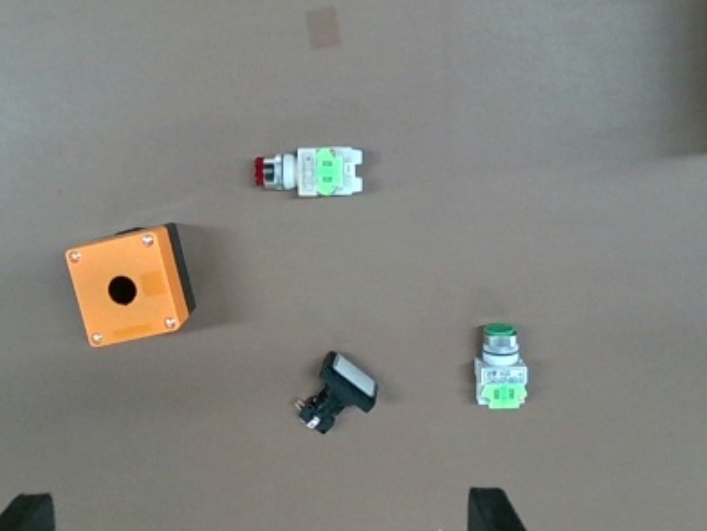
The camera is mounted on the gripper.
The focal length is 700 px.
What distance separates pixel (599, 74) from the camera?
550 mm
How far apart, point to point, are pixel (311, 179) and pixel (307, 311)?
113 mm
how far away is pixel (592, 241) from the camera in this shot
574 mm
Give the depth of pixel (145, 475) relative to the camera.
603 mm
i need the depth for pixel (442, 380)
593 mm
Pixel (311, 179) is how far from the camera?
534 mm
